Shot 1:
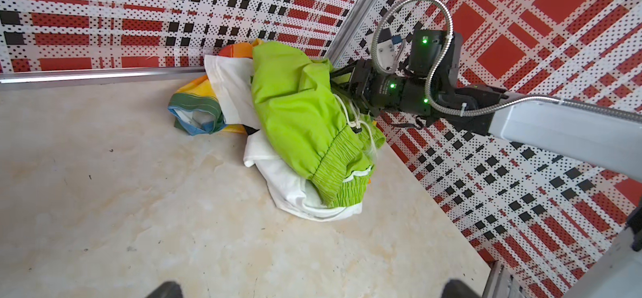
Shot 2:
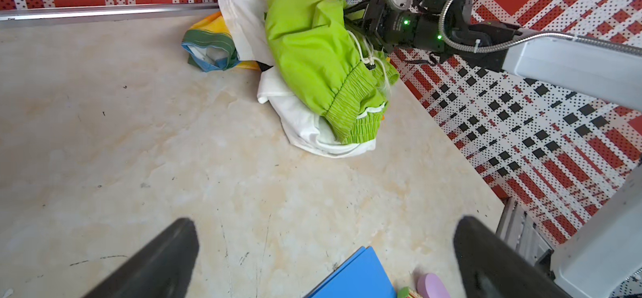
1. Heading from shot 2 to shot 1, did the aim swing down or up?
up
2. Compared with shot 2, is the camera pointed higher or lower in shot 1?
higher
